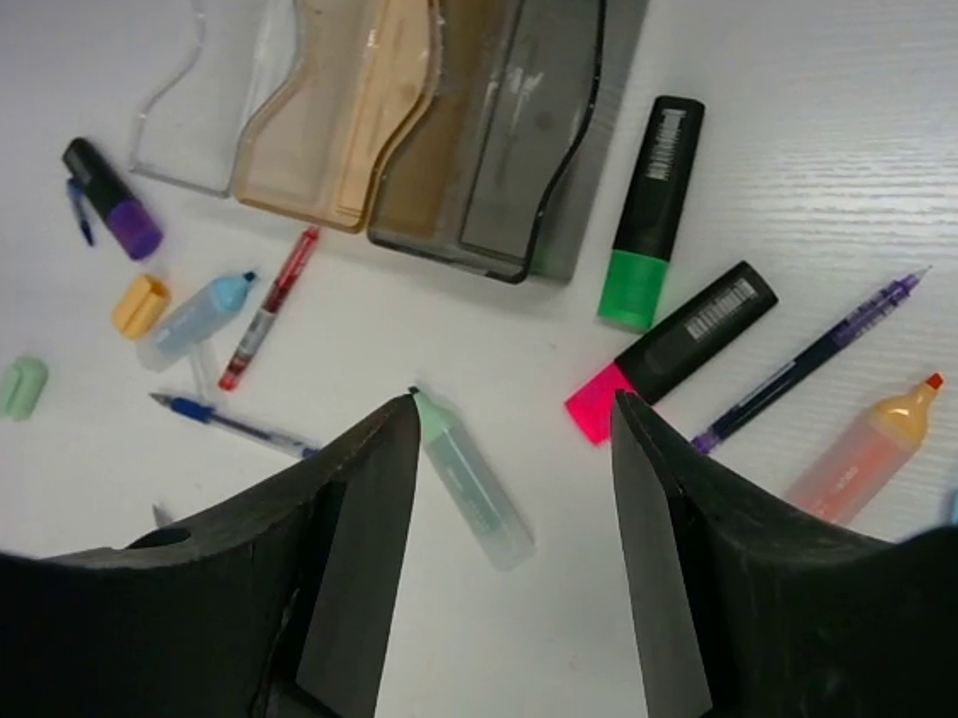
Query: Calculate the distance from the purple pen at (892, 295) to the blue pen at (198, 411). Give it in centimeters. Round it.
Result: Looks like 38 centimeters.
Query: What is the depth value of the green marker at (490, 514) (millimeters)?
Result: Somewhere near 330 millimeters.
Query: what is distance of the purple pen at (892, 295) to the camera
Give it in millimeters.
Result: Somewhere near 270 millimeters.
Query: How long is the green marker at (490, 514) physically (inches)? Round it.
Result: It's about 4 inches long.
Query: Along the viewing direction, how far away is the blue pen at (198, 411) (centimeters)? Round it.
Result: About 41 centimeters from the camera.
